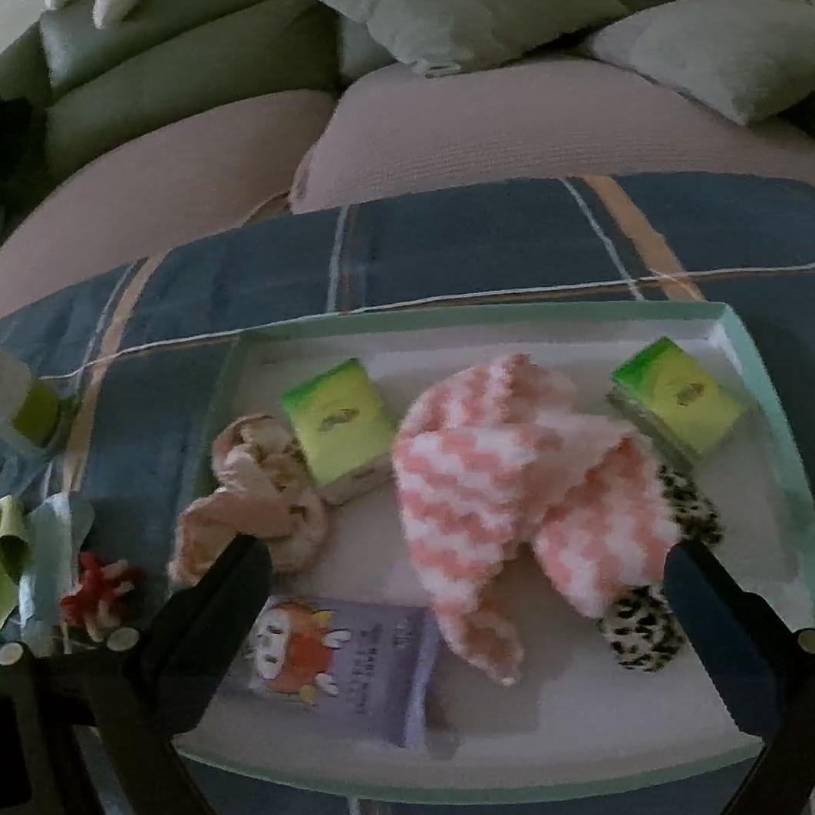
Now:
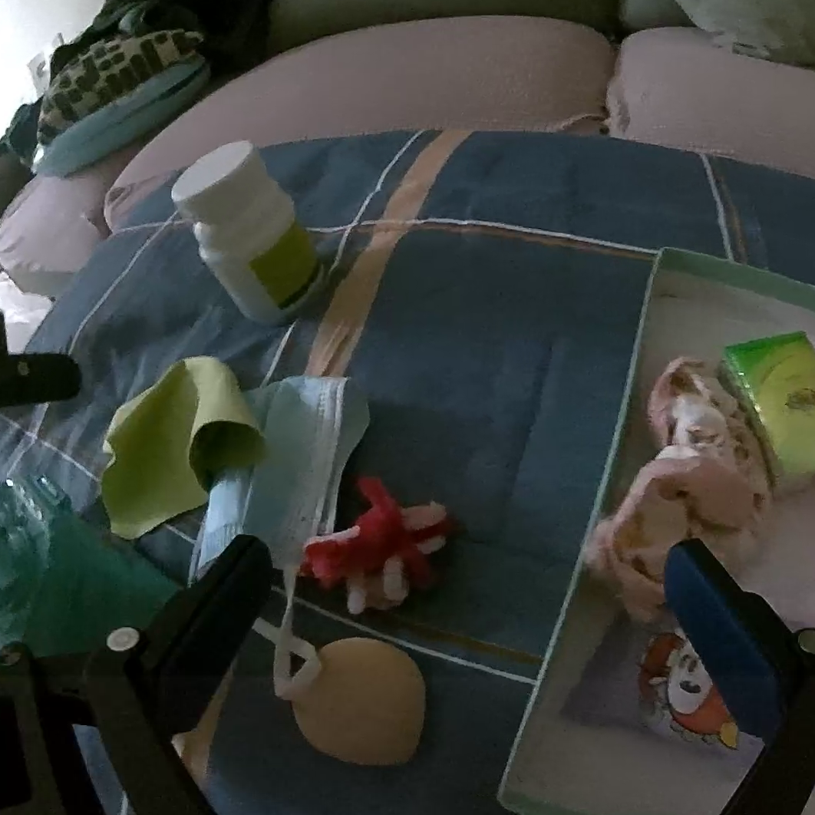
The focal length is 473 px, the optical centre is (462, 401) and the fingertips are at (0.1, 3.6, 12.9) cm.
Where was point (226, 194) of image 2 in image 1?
out of view
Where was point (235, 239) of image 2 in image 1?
out of view
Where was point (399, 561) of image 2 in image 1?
[104, 601]
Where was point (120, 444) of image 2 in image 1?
out of view
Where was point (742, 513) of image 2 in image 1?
[282, 524]
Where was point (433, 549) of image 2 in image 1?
[125, 590]
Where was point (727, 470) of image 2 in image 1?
[248, 497]
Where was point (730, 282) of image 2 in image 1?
[308, 336]
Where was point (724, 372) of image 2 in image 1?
[291, 414]
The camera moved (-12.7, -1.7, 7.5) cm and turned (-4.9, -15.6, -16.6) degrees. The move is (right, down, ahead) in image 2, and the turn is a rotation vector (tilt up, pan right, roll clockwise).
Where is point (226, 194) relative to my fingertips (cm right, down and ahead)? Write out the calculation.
In image 1: out of view, so can't triangulate
Depth ≈ 18.3 cm
Right of the camera ≈ -10.8 cm
Down from the camera ≈ -9.5 cm
From the fingertips = (right, down, depth) - fingertips = (-10.8, -9.5, 18.3) - (0.1, 3.6, 12.9) = (-10.9, -13.1, 5.4) cm
Between the fingers? no
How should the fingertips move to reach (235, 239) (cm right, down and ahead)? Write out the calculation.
In image 1: out of view, so can't triangulate
Depth ≈ 20.2 cm
Right of the camera ≈ -11.1 cm
Down from the camera ≈ -7.9 cm
From the fingertips = (right, down, depth) - fingertips = (-11.1, -7.9, 20.2) - (0.1, 3.6, 12.9) = (-11.2, -11.5, 7.3) cm
Between the fingers? no
